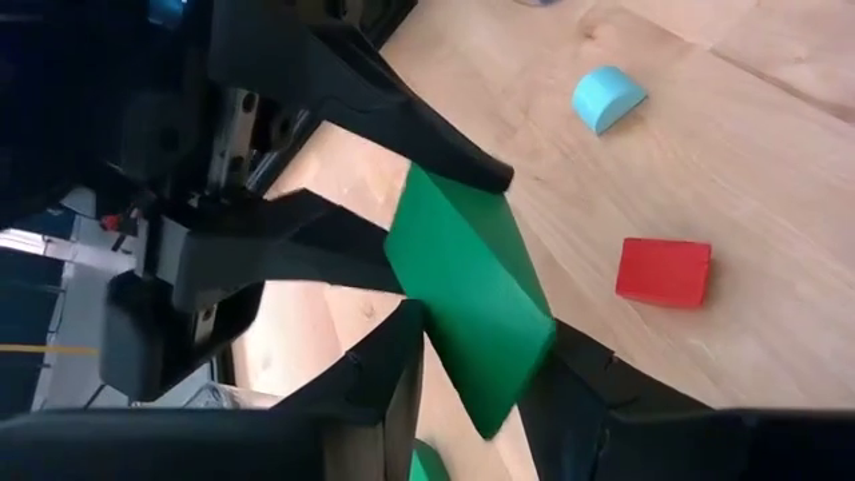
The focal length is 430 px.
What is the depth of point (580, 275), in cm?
25.1
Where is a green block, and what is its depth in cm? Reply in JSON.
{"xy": [456, 246], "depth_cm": 9.9}
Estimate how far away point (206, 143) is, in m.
0.130
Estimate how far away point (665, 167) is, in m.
0.238
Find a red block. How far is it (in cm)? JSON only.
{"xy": [663, 273], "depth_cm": 20.3}
